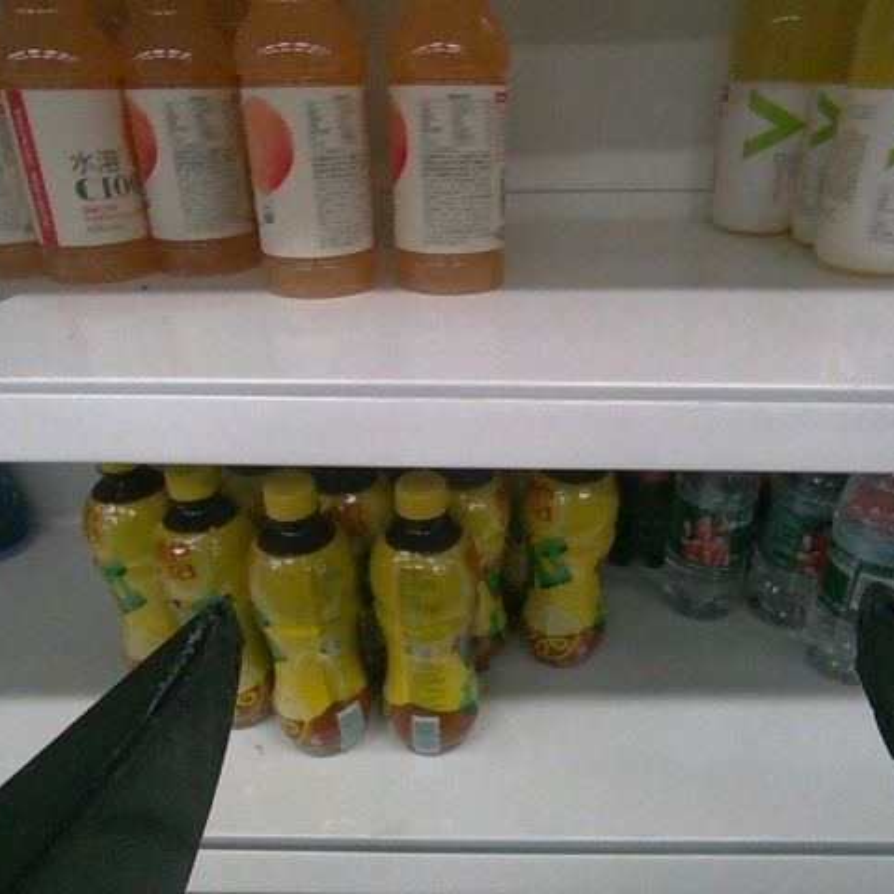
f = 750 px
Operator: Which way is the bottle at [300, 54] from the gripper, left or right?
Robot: left
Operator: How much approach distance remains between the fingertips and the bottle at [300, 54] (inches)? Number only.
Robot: 13.2
